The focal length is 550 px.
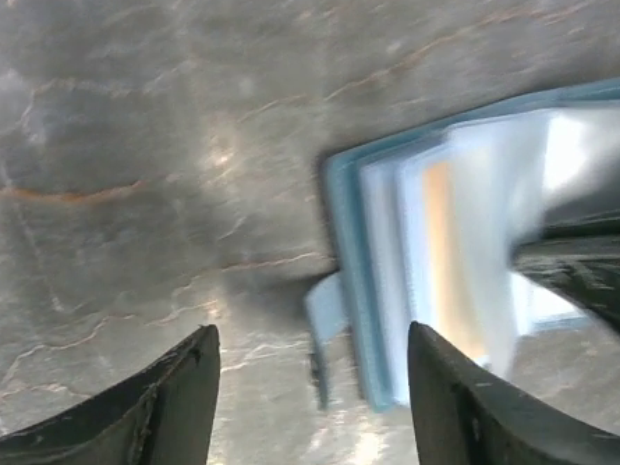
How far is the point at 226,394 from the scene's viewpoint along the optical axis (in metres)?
0.184

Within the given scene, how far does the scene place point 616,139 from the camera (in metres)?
0.200

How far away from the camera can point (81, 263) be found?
0.154 meters

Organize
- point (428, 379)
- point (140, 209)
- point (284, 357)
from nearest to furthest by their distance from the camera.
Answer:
point (428, 379) → point (140, 209) → point (284, 357)

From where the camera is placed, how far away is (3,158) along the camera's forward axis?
0.457 ft

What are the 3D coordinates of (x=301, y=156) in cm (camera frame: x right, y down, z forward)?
(-0.3, -2.4, 17.5)

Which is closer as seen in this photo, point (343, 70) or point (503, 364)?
point (343, 70)

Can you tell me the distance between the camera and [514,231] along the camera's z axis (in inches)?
8.21

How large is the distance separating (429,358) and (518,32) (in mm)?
138

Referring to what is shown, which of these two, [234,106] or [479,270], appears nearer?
[234,106]

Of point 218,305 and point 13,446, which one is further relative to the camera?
point 218,305

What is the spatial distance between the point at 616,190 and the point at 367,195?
0.339ft

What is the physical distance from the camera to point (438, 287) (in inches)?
7.51

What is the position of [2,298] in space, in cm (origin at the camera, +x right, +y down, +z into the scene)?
(-8.3, 1.8, 14.7)

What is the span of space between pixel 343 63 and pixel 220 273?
76 millimetres

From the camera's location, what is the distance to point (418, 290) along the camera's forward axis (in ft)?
0.613

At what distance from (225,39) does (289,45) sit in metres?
0.019

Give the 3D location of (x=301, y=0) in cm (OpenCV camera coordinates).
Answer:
(-0.2, -6.7, 16.3)

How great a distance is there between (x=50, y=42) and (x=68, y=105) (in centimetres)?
1.5

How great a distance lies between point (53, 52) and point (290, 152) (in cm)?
7.0

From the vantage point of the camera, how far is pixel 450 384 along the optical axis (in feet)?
0.326

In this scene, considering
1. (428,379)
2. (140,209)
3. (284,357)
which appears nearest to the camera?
(428,379)

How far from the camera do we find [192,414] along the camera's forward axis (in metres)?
0.115
